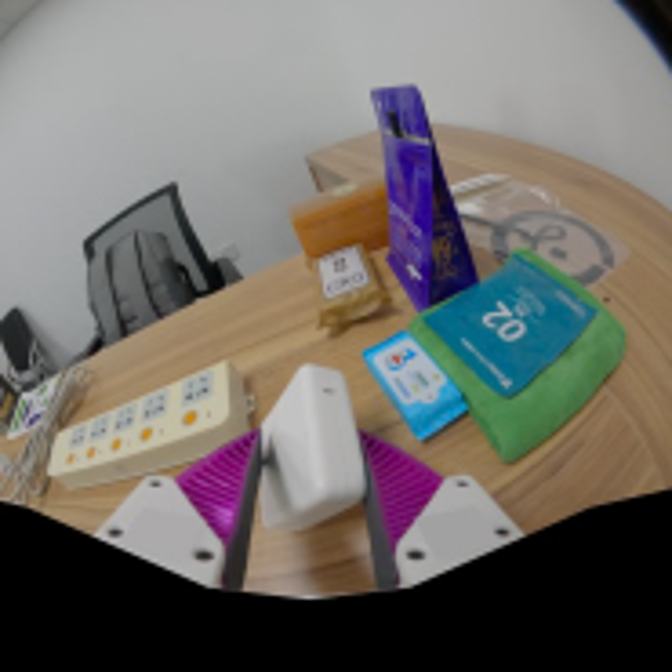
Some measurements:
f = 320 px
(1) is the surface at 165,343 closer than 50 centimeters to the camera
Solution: Yes.
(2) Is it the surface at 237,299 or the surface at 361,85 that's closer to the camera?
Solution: The surface at 237,299.
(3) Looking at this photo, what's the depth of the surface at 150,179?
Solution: 113.2 centimeters.
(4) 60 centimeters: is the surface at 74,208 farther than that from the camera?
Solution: Yes.
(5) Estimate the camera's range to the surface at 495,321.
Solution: 21.4 centimeters.
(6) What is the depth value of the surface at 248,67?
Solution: 96.7 centimeters.
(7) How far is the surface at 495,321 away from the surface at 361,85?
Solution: 147.6 centimeters.
